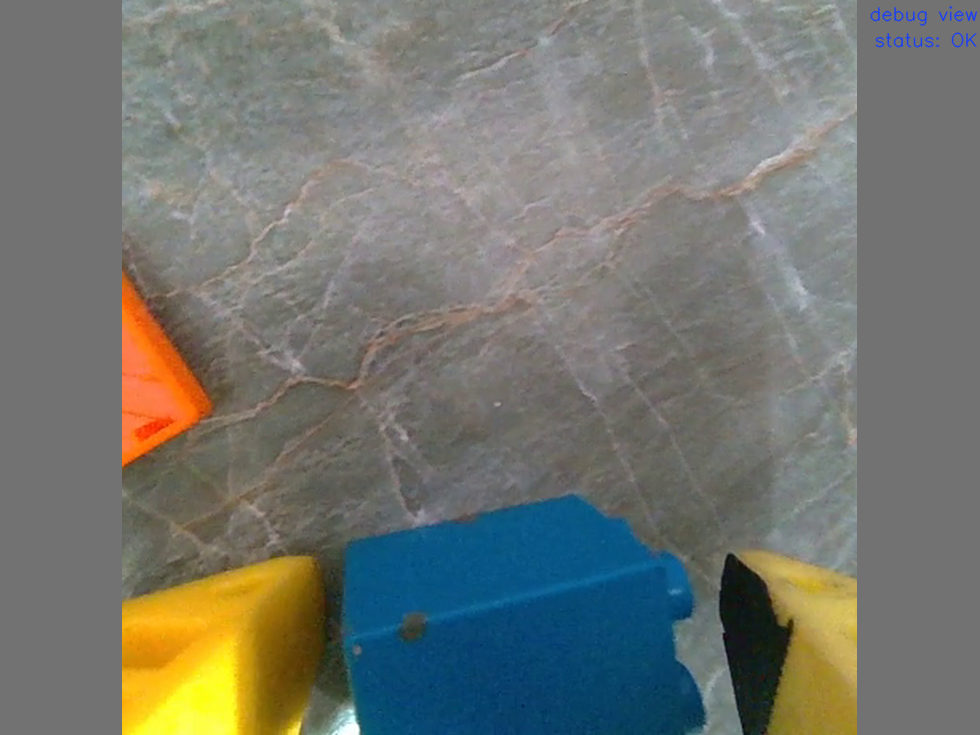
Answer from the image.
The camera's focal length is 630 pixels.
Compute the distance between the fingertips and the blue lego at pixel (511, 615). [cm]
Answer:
2.2
